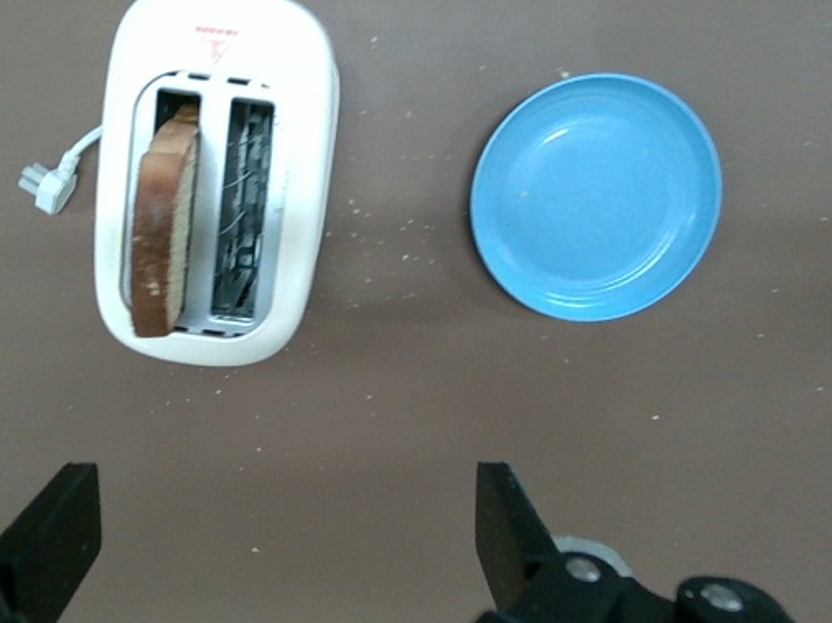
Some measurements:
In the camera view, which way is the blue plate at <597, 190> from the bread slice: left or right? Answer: right
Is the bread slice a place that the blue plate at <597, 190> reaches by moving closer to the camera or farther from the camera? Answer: closer
